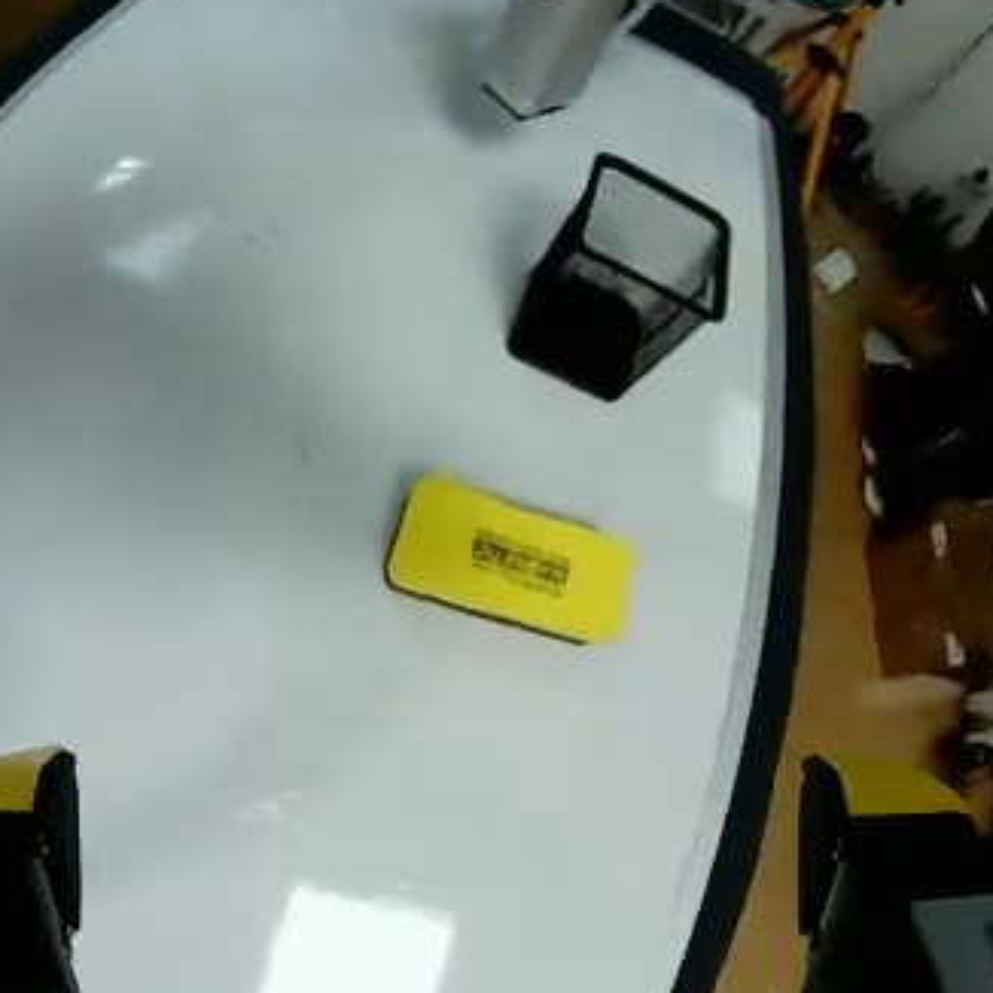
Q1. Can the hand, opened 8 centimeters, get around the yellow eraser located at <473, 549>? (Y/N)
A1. Y.

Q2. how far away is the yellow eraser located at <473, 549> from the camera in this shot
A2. Around 27.9 centimeters.

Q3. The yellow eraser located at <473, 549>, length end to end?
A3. Around 11.0 centimeters, longest side.

